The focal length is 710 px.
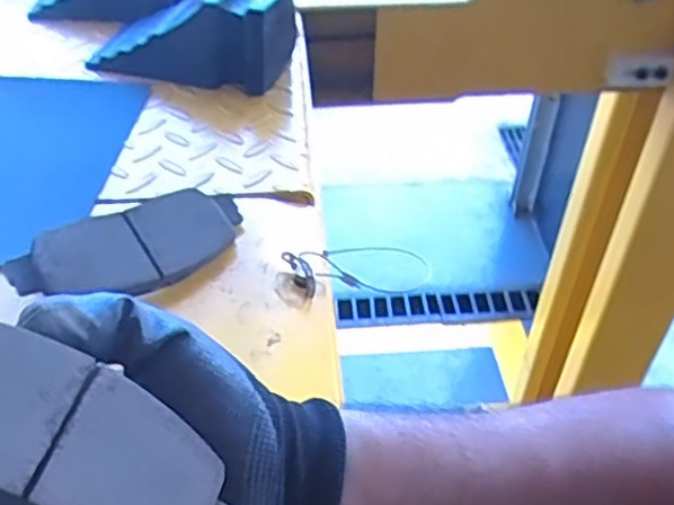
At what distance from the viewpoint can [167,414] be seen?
0.845 ft

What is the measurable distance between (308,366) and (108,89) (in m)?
0.349

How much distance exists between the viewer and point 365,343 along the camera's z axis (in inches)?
83.08

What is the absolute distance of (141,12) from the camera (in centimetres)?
72.0

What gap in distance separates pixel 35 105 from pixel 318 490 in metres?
0.455

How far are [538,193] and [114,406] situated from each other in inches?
94.44

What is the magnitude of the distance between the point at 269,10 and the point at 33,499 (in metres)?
0.468

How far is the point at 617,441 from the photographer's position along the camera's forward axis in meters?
0.319

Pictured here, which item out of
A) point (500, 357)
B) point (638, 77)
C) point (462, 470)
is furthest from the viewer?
point (500, 357)

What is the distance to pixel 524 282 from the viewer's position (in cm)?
232.8

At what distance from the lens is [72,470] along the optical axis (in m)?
0.232

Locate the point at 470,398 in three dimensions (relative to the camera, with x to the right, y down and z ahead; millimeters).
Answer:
(356, 390, 1879)

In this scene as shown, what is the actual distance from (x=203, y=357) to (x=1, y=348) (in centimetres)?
7.2

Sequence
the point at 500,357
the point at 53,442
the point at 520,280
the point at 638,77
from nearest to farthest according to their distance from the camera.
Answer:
the point at 53,442, the point at 638,77, the point at 500,357, the point at 520,280

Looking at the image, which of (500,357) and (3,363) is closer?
(3,363)

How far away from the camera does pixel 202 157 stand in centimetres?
53.6

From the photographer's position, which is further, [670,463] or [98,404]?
[670,463]

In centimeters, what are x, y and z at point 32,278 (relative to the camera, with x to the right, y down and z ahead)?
(-17.2, 1.5, 39.9)

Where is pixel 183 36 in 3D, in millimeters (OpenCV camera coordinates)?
(-128, -178, 603)

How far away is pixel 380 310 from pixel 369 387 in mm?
304

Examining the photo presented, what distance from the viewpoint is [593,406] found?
13.26 inches

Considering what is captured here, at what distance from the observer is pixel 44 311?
250mm
